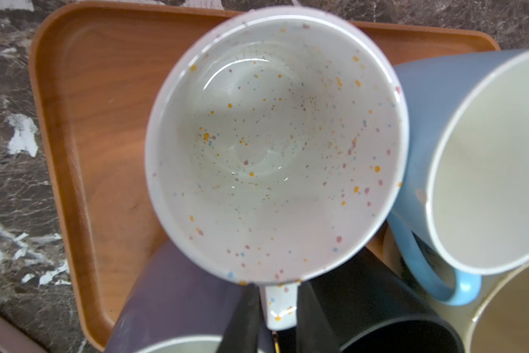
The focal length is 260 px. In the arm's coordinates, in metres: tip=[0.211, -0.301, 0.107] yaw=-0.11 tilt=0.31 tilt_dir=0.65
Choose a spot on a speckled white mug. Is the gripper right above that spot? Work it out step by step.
Speckled white mug: at (277, 137)
Going straight down, the gripper lands at: (273, 294)
Offset right in the image: about 0.022 m
Offset up in the image: about 0.038 m
Image right, in the arm's axes = (cos(yaw), sin(yaw)) = (cos(-0.11), sin(-0.11)) = (0.994, -0.110)
Image up, in the arm's axes = (-sin(yaw), cos(yaw)) = (0.110, 0.994)
Move = offset right * image right + offset up * image up = 0.022 * (0.994, -0.110) + 0.038 * (0.110, 0.994) = (0.026, 0.035) m
New position = tip + move = (0.211, -0.301) + (0.026, 0.035) = (0.237, -0.266) m
Length of the move = sqrt(0.026^2 + 0.035^2) = 0.044 m
Lined up (within 0.02 m)? 0.044 >= 0.02, so no
